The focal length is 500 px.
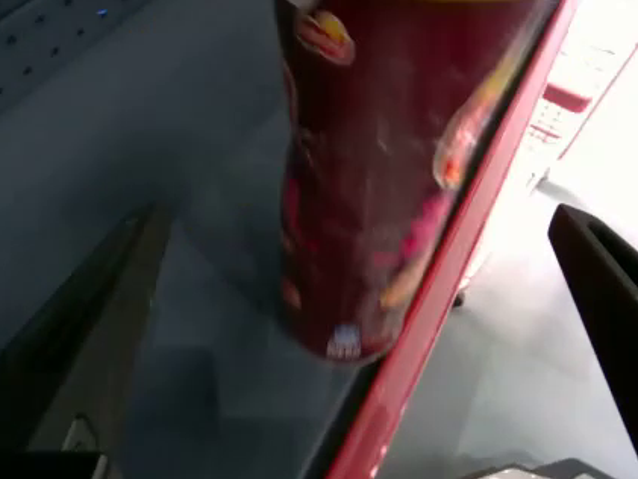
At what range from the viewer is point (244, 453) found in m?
0.224

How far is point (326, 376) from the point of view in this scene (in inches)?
9.63

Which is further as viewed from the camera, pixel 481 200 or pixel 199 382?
pixel 481 200

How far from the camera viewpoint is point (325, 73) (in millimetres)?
111

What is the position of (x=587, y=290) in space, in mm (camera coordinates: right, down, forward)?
(59, 11, 108)

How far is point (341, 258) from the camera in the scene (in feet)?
0.553

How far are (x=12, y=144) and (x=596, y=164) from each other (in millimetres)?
1284

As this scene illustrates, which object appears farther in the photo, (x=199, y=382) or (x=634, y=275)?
(x=199, y=382)

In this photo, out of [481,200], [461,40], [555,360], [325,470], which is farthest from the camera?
[555,360]

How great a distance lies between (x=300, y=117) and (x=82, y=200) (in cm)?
21.8

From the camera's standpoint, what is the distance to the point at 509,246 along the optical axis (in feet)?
4.414

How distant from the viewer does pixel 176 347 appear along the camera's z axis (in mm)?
251

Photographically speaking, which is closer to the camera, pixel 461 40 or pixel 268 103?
pixel 461 40

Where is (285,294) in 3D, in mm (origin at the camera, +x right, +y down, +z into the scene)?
(-15, 25, 222)

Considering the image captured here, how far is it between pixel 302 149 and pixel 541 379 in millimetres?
1211

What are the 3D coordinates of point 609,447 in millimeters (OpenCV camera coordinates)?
(649, 465, 1095)

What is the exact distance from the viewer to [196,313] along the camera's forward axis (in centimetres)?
26.1

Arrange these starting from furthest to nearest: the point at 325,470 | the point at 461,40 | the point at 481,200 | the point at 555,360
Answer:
the point at 555,360
the point at 481,200
the point at 325,470
the point at 461,40

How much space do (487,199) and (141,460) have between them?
0.253 meters

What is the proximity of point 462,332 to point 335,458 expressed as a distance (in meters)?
1.031

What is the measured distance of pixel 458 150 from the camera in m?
0.129

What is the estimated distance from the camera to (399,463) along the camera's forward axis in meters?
1.030
